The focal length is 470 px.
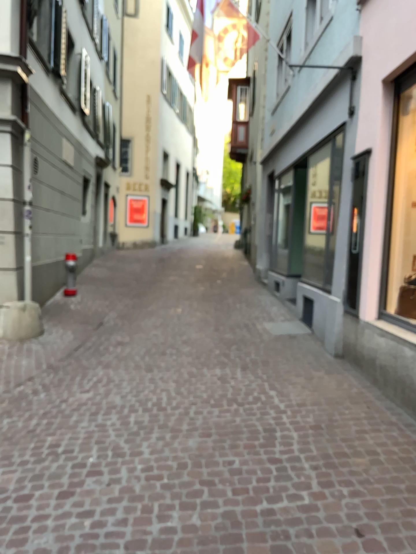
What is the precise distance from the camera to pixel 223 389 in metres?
4.03

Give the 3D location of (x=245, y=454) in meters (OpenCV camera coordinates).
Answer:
(0.23, 1.13, 2.87)

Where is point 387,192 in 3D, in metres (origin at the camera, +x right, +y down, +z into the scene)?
(1.61, -0.70, 4.17)

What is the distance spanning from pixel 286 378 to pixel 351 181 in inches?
81.5

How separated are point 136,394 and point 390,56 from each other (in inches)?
139

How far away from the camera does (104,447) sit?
10.0 ft

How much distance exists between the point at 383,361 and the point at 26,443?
9.14 feet

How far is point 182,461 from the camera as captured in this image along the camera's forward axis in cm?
282

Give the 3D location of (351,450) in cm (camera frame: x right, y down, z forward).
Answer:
(88, 110, 287)

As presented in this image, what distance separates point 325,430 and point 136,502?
1370 mm

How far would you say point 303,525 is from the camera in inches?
85.9

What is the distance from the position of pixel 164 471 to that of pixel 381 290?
8.53ft

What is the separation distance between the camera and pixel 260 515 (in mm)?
2277

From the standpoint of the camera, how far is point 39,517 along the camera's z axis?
2.35 meters

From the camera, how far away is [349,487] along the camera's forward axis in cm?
248

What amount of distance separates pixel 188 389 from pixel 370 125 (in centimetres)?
288

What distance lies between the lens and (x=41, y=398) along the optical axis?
4066mm

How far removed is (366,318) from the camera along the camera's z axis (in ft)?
13.9
